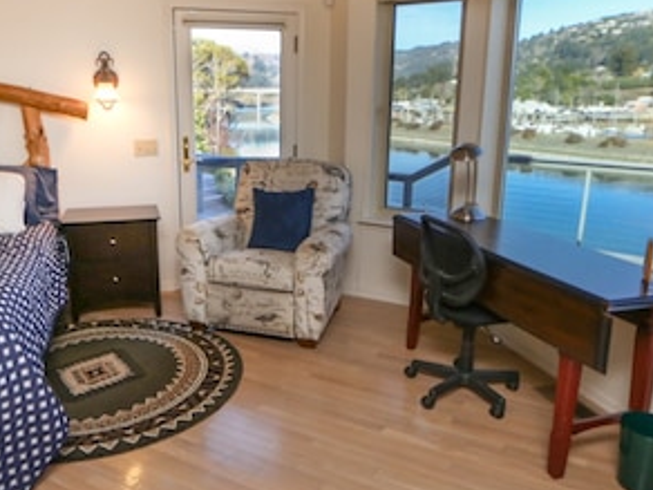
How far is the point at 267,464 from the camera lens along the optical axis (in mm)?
2154

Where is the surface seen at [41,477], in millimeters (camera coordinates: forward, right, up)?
(1982, -1089, -875)

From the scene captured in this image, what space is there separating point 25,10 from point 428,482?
11.3 feet

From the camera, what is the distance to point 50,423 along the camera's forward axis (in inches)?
75.9

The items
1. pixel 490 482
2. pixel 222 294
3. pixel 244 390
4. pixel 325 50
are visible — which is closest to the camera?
pixel 490 482

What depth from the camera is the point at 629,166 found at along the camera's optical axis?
8.67ft

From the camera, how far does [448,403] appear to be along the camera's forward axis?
104 inches

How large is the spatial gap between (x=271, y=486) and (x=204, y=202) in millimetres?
2367

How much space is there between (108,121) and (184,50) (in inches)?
27.9

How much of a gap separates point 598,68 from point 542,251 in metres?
1.02

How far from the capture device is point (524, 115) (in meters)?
3.18

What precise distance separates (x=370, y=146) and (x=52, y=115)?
2.13m

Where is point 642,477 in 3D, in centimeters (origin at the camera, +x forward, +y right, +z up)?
(206, 110, -82)

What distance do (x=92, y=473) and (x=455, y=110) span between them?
2.81 m

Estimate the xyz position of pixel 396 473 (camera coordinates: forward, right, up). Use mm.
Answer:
(2145, 252, -874)

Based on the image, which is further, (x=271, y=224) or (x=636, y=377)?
(x=271, y=224)

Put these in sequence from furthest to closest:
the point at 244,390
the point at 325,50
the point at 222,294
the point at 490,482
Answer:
the point at 325,50 > the point at 222,294 > the point at 244,390 > the point at 490,482

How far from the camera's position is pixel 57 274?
279 cm

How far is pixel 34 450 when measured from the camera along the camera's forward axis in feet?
6.19

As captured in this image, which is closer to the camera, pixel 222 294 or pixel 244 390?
pixel 244 390

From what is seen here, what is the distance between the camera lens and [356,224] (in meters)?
3.85

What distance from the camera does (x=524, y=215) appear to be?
3.23 m
